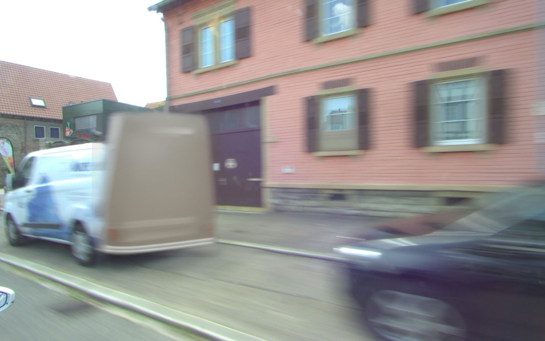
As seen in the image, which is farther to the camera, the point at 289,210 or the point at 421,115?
the point at 289,210

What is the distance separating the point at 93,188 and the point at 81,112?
2833 centimetres

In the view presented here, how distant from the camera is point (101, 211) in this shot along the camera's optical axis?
470 cm

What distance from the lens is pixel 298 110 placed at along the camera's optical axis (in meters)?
8.97

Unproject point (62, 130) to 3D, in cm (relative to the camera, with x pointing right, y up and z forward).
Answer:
(-2306, 418, 3378)

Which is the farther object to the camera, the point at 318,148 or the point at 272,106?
the point at 272,106

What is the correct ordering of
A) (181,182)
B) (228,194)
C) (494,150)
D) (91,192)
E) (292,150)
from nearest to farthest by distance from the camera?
(91,192)
(181,182)
(494,150)
(292,150)
(228,194)

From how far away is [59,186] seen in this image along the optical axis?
531cm

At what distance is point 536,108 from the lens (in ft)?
20.0

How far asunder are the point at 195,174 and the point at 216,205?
5.19 meters

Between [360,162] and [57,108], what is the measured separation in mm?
36975

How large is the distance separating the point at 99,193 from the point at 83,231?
2.32 ft

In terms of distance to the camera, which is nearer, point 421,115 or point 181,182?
point 181,182

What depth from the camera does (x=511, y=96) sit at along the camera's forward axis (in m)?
6.26

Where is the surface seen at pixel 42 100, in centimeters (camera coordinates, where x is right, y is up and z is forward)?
(-2473, 728, 3311)

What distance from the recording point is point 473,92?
687cm

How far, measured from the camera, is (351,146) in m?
8.31

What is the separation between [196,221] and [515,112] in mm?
7010

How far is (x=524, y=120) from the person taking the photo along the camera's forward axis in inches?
245

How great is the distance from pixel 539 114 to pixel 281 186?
249 inches

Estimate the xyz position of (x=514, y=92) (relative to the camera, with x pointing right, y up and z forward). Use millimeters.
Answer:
(5183, 1612, 6298)

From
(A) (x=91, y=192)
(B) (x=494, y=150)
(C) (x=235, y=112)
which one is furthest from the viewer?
(C) (x=235, y=112)

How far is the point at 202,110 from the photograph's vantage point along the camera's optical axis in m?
11.1
